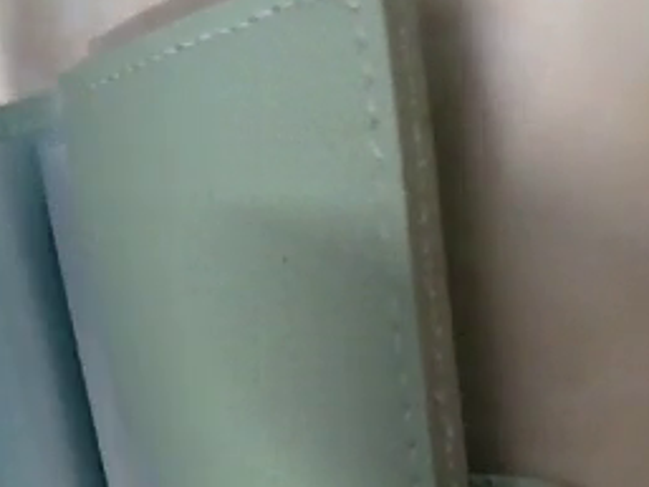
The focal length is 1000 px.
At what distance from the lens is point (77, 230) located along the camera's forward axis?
0.116 meters

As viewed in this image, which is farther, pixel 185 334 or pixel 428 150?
pixel 185 334

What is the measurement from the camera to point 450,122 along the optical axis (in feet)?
0.260

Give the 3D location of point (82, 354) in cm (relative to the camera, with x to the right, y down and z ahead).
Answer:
(-2.9, 1.3, 12.0)

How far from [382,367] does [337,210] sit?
1.3 cm

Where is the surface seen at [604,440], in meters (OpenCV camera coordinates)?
(0.021, 0.015, 0.071)

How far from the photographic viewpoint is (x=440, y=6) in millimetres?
78

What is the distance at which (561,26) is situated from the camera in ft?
0.229

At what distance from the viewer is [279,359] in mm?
86

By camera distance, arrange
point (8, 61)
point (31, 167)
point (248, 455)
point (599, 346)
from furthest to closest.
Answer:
1. point (8, 61)
2. point (31, 167)
3. point (248, 455)
4. point (599, 346)

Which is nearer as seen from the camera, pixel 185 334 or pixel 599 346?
pixel 599 346

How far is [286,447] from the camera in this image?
0.087 metres

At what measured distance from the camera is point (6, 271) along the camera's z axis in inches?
4.56

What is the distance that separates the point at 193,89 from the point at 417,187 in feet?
0.094

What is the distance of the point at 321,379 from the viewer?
3.22 inches

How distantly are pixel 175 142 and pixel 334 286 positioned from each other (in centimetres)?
2.6

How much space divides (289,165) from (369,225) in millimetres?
11

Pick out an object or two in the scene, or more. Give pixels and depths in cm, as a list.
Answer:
- card holder (246, 261): 8.9 cm
